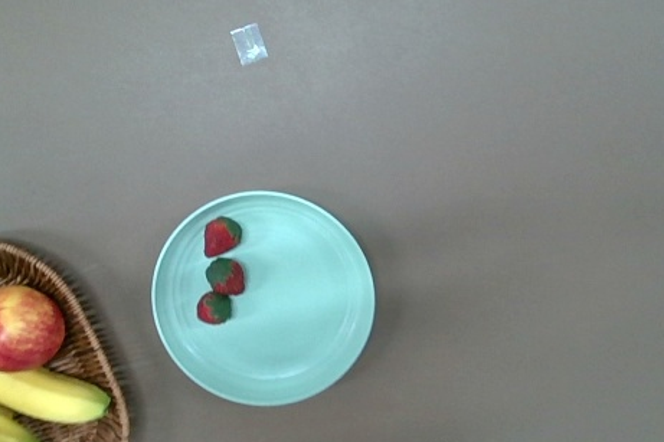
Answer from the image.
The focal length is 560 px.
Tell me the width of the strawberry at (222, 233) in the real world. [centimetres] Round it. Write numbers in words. three centimetres
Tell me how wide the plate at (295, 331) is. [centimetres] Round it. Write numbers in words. twenty centimetres
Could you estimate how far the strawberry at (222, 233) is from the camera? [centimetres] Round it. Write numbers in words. forty-eight centimetres
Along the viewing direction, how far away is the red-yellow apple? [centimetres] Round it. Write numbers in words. forty-six centimetres
